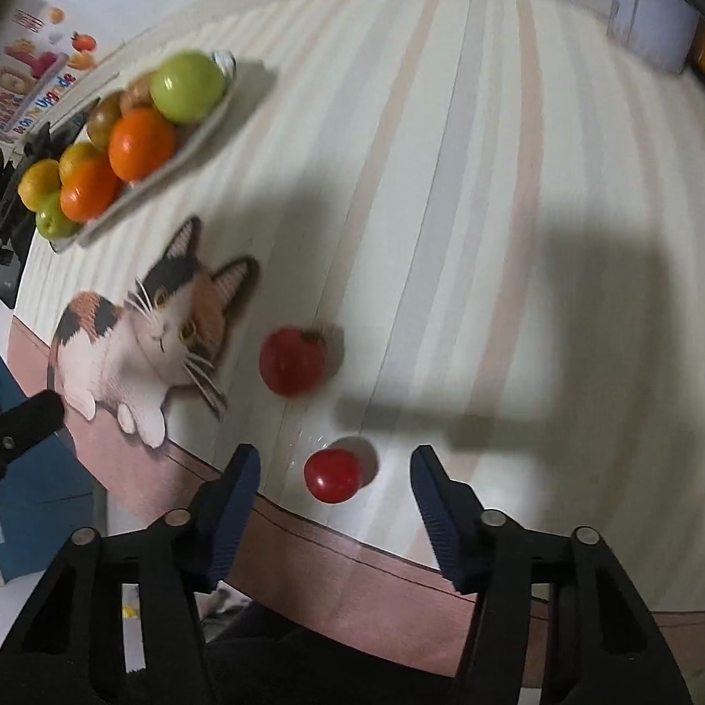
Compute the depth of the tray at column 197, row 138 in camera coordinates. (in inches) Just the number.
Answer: 7
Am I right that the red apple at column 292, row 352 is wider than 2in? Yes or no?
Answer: no
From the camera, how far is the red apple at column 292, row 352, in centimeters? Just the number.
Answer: 15
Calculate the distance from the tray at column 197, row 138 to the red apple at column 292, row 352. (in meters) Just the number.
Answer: 0.18
